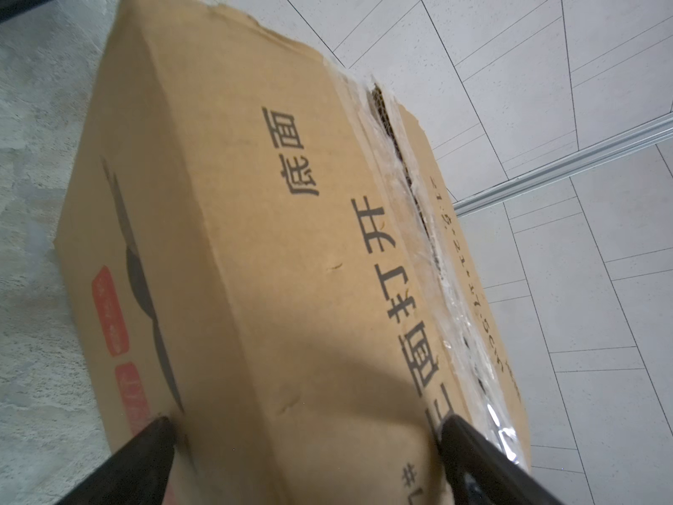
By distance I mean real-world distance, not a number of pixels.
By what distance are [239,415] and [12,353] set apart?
0.177m

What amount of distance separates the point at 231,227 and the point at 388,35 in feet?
1.559

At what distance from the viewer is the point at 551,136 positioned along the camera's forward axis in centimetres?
65.6

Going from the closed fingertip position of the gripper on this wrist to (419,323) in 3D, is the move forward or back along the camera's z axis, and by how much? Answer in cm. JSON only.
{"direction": "forward", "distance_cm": 2.7}

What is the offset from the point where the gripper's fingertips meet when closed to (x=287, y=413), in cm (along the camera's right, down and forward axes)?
(-0.2, -1.8, -2.2)

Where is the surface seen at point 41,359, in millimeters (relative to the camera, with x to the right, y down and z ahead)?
(-178, 60, 148)

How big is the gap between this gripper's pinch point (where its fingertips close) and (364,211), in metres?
0.077

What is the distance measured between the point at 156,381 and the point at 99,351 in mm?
78

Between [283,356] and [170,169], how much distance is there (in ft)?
0.178

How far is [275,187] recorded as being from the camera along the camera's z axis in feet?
0.275

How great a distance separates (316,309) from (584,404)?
2.566 ft

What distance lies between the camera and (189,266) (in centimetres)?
7.2

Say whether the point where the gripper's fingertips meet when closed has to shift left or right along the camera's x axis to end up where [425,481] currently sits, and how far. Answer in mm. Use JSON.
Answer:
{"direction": "right", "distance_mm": 39}

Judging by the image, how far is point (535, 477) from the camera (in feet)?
2.042

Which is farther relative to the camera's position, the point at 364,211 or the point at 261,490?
the point at 364,211

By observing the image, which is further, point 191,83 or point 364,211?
point 364,211

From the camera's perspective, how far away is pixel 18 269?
0.499ft

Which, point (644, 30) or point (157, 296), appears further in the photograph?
point (644, 30)

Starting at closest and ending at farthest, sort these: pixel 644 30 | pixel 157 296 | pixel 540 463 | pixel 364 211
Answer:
pixel 157 296 → pixel 364 211 → pixel 644 30 → pixel 540 463

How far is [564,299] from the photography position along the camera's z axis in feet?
2.218

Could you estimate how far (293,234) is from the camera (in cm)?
8.3

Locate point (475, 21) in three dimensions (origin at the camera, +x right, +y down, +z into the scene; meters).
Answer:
(0.192, -0.302, 0.439)

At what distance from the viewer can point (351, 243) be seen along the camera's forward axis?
10.0cm

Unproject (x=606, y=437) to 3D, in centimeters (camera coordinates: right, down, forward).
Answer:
(51.6, 33.5, 58.3)

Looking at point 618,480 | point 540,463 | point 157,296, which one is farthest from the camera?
point 540,463

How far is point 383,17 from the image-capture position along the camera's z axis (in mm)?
416

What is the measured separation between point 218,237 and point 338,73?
10.9 centimetres
